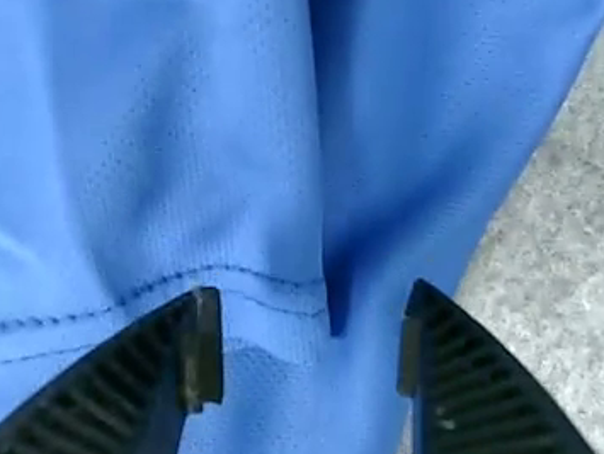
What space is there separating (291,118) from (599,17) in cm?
5.8

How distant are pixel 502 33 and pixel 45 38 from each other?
0.274 ft

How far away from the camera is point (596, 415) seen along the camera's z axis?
182mm

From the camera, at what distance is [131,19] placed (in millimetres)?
133

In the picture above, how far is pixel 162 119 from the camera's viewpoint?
0.139 metres

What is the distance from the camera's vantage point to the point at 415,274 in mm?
159

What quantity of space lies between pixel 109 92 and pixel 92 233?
27 mm

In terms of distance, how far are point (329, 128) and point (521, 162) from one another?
0.038 m

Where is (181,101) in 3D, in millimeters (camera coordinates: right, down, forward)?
(-22, -23, 138)

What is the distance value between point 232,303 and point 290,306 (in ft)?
0.037

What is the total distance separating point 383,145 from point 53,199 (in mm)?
65

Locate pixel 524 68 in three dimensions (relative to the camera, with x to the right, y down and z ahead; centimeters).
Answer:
(4.2, -3.0, 14.7)

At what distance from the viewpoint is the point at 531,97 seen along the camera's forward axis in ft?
0.487

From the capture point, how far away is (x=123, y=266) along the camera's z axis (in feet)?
0.482

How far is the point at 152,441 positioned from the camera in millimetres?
102

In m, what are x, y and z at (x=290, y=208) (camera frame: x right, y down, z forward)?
(-0.002, -0.003, 0.143)

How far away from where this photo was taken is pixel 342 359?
16.3cm

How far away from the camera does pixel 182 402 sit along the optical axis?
0.119 m
